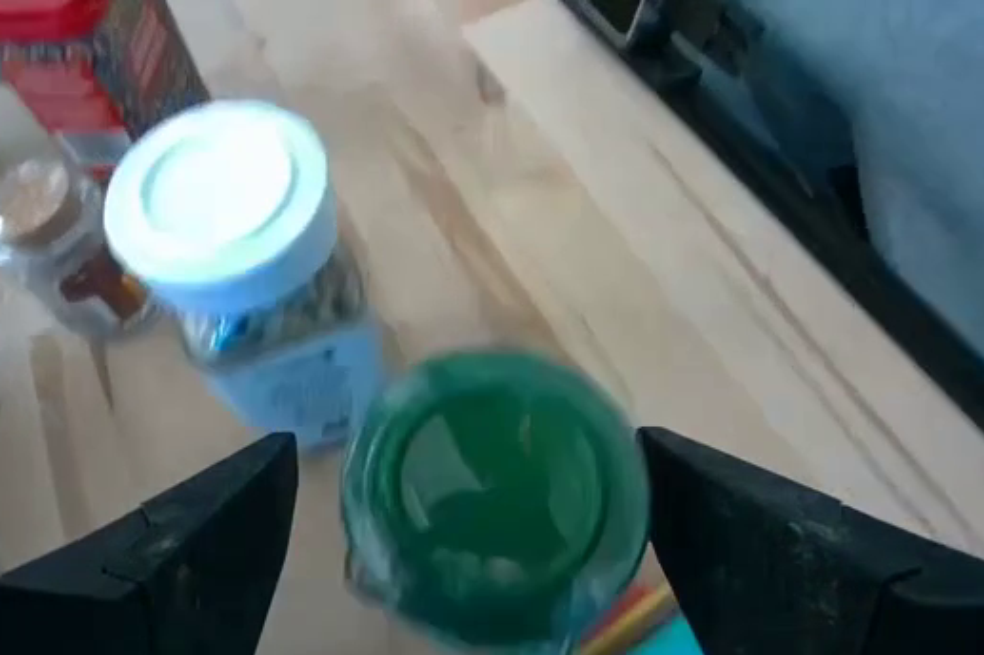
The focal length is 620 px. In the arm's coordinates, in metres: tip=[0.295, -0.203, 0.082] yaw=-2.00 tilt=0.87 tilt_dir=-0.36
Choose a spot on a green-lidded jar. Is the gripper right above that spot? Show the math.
Green-lidded jar: pixel (492, 484)
Spot straight below the gripper: (459, 455)
Error right in the image ≈ 0.004 m
Error up in the image ≈ -0.011 m
Image right, in the arm's axes = (cos(yaw), sin(yaw)) = (cos(-2.00), sin(-2.00)) = (-0.416, -0.909)
Image up, in the arm's axes = (-sin(yaw), cos(yaw)) = (0.909, -0.416)
Move = error right * image right + error up * image up = 0.004 * (-0.416, -0.909) + (-0.011) * (0.909, -0.416) = (-0.012, 0.001) m
New position = tip + move = (0.295, -0.203) + (-0.012, 0.001) = (0.283, -0.202) m
Distance to move = sqrt((-0.012)^2 + 0.001^2) = 0.012 m
Lined up (within 0.02 m)? 0.012 < 0.02, so yes
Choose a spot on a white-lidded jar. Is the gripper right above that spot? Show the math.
White-lidded jar: pixel (231, 227)
Spot straight below the gripper: (459, 455)
Error right in the image ≈ -0.041 m
Error up in the image ≈ 0.039 m
Image right, in the arm's axes = (cos(yaw), sin(yaw)) = (cos(-2.00), sin(-2.00)) = (-0.416, -0.909)
Image up, in the arm's axes = (-sin(yaw), cos(yaw)) = (0.909, -0.416)
Move = error right * image right + error up * image up = -0.041 * (-0.416, -0.909) + 0.039 * (0.909, -0.416) = (0.053, 0.021) m
New position = tip + move = (0.295, -0.203) + (0.053, 0.021) = (0.348, -0.182) m
Distance to move = sqrt(0.053^2 + 0.021^2) = 0.057 m
Lined up (within 0.02 m)? 0.057 >= 0.02, so no
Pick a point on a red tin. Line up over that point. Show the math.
Red tin: pixel (75, 46)
Spot straight below the gripper: (459, 455)
Error right in the image ≈ -0.119 m
Error up in the image ≈ 0.147 m
Image right, in the arm's axes = (cos(yaw), sin(yaw)) = (cos(-2.00), sin(-2.00)) = (-0.416, -0.909)
Image up, in the arm's axes = (-sin(yaw), cos(yaw)) = (0.909, -0.416)
Move = error right * image right + error up * image up = -0.119 * (-0.416, -0.909) + 0.147 * (0.909, -0.416) = (0.183, 0.047) m
New position = tip + move = (0.295, -0.203) + (0.183, 0.047) = (0.478, -0.156) m
Distance to move = sqrt(0.183^2 + 0.047^2) = 0.189 m
Lined up before the move (within 0.02 m)? 0.189 >= 0.02, so no
